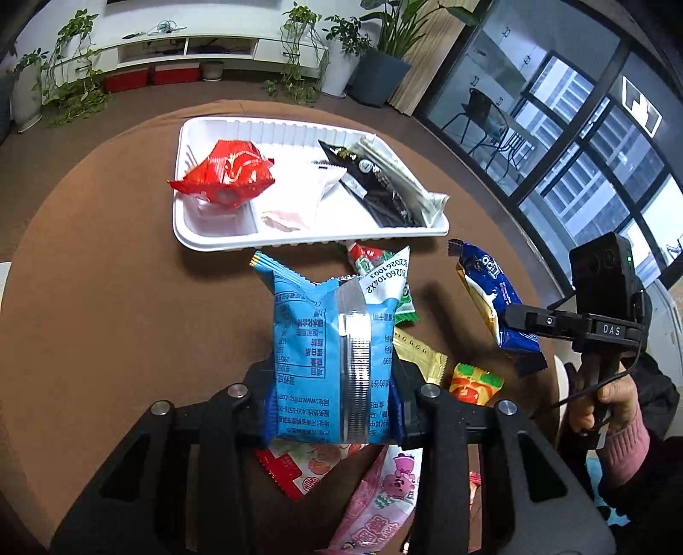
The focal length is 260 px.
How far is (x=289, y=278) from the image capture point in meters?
0.094

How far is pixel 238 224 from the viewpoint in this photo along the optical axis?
0.247m

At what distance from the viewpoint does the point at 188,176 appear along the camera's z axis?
18.5 cm

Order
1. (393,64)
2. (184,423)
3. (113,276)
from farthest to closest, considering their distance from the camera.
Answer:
1. (393,64)
2. (113,276)
3. (184,423)

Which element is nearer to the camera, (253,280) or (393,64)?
(253,280)

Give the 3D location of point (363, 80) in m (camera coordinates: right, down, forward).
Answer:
(0.340, -2.135, 2.320)

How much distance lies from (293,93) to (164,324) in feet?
7.801

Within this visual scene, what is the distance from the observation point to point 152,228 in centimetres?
21.1

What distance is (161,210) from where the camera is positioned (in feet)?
0.741

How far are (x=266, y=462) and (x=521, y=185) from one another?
3.449 meters

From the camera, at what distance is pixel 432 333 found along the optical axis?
0.263 meters

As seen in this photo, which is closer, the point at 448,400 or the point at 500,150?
the point at 448,400

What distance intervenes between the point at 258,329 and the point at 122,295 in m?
0.123

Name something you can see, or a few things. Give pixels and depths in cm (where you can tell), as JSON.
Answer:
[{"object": "bench", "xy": [106, 320]}, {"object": "light blue bag", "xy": [337, 342], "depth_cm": 8.3}]

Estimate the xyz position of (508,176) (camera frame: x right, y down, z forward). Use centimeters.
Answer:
(224.0, -125.6, 266.8)

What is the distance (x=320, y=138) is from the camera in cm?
37.5

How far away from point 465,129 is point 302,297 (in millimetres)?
3854

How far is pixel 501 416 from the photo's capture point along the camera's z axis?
5.9 centimetres
